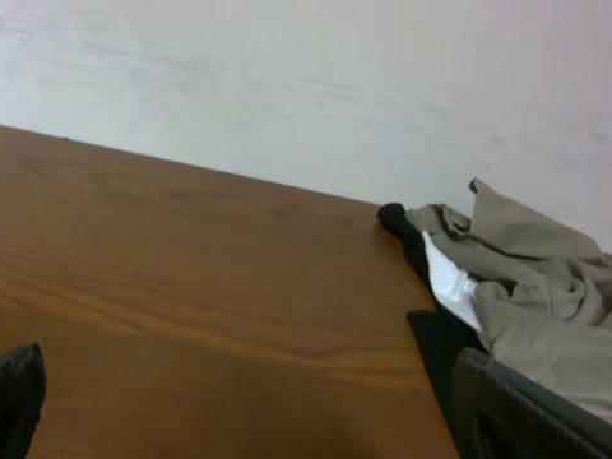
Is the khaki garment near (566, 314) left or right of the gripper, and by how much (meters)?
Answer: Probably 0.255 meters to the right.
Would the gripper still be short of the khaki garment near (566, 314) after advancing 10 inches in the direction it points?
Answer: No.
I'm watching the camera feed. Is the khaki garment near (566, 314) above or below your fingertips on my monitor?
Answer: In the picture, the khaki garment near (566, 314) is above the fingertips.
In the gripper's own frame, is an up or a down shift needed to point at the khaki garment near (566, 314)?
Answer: It's down.
